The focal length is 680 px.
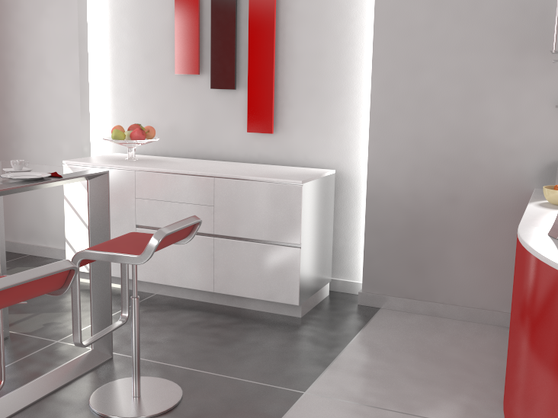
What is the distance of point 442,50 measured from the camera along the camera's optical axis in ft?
13.3

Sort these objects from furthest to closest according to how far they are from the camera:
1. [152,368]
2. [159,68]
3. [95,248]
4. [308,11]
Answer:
[159,68], [308,11], [152,368], [95,248]

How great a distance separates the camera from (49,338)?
12.7ft

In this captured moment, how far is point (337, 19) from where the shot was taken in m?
4.51

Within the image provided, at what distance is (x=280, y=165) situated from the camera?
15.9ft

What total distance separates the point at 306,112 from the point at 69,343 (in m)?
2.16

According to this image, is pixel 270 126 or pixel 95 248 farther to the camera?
pixel 270 126

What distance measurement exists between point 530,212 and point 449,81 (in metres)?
1.20

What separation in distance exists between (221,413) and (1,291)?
129 centimetres

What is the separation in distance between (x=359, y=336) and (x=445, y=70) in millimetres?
1691

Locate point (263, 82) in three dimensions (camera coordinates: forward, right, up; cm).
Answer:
(474, -11, 89)

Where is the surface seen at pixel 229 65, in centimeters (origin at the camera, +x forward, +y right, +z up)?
(483, -35, 102)

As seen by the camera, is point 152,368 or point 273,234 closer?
point 152,368

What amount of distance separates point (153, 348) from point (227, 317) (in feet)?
2.08

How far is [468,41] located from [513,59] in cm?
29

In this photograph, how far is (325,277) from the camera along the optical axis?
464 cm

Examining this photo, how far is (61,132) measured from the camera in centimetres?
534

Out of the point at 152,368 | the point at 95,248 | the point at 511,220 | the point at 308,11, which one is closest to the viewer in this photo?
the point at 95,248

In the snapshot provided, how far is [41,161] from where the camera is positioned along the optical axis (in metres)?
5.47

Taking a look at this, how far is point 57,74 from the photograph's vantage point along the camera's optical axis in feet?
17.3

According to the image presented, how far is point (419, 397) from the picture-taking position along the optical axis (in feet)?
10.5

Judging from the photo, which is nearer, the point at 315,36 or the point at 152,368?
the point at 152,368

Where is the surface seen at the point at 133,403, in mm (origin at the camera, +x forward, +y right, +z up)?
(3092, -654, -880)
